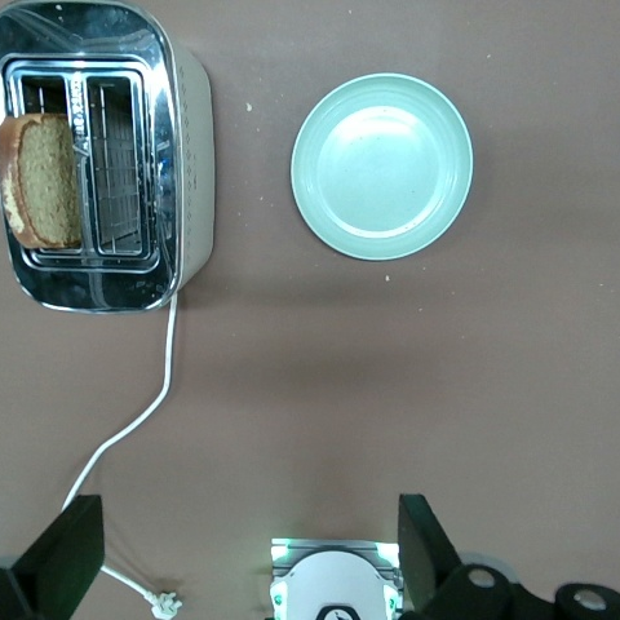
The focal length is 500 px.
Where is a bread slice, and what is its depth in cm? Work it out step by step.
Pixel: (35, 142)
Opposite edges: (31, 114), (43, 247)
Span in pixels = √((43 − 31)² + (247 − 114)²) = 134 px
Real span ≈ 10.1 cm
Depth = focal length × real span ÷ span in pixels = 500 × 10.1 ÷ 134 = 37.7 cm
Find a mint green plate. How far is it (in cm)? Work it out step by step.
Pixel: (381, 158)
Opposite edges: (382, 74), (382, 258)
Span in pixels = 258 − 74 = 184 px
Real span ≈ 19.8 cm
Depth = focal length × real span ÷ span in pixels = 500 × 19.8 ÷ 184 = 53.8 cm
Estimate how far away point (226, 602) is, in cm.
76.9
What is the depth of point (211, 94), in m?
0.534
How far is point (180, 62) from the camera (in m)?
0.416
